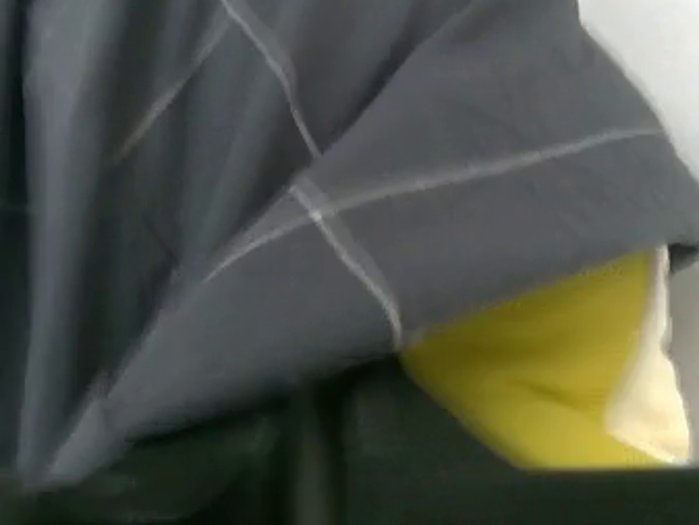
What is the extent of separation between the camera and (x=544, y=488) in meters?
0.034

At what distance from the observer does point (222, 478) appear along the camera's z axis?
2.92 inches

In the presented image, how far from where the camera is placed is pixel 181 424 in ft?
0.296

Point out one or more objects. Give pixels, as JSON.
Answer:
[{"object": "pillowcase", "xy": [297, 127]}]

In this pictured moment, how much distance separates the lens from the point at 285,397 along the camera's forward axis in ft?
0.321

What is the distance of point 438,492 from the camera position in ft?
0.111

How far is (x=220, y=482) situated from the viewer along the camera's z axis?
0.074m

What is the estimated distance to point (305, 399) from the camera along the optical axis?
0.319ft
